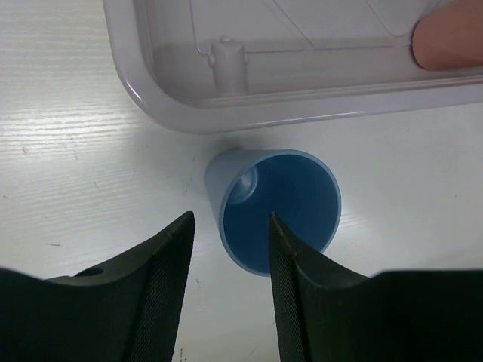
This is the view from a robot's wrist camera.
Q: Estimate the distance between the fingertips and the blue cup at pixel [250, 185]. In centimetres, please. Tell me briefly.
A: Estimated at 16.8cm.
